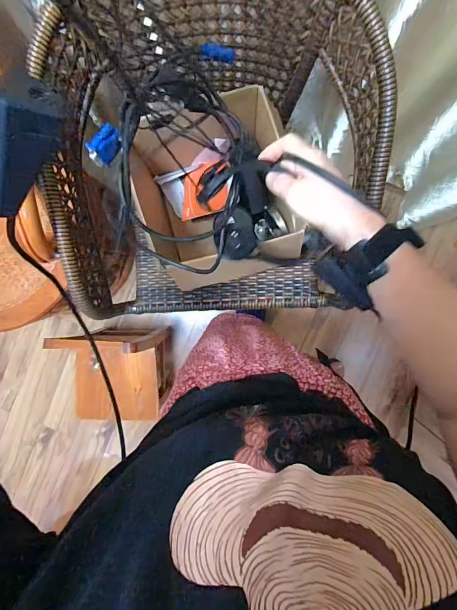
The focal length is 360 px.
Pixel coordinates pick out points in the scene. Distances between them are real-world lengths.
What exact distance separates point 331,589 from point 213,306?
678 millimetres

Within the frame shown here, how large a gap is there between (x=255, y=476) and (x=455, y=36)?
2.348 feet

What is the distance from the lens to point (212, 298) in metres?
0.851

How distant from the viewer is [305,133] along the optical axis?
110.8cm

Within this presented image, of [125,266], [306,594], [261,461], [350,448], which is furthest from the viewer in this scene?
[125,266]

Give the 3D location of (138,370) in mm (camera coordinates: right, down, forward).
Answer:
(-263, 191, 1056)

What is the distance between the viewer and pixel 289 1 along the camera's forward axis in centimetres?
56.3

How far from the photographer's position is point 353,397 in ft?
1.427

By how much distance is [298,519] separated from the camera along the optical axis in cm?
22.8

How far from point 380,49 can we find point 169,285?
1.922 feet

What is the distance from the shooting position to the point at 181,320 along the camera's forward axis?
125.5cm

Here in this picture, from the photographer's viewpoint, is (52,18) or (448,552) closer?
(448,552)

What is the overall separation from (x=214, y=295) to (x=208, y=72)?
45.8 cm

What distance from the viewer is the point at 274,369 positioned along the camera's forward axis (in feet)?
1.430

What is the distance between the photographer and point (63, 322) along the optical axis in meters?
1.257

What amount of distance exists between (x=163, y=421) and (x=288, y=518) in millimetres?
190

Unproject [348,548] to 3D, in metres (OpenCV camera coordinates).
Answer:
(0.071, 0.143, 0.213)

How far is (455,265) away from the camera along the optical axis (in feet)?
4.376

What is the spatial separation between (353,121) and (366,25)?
141 millimetres

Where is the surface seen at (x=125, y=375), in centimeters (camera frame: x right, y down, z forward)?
(-30.2, 20.6, 106.1)

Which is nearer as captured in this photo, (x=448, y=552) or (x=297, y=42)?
(x=448, y=552)

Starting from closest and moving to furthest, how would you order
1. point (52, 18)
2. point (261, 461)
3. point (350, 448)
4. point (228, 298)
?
point (261, 461), point (350, 448), point (52, 18), point (228, 298)

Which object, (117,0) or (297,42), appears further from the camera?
(297,42)
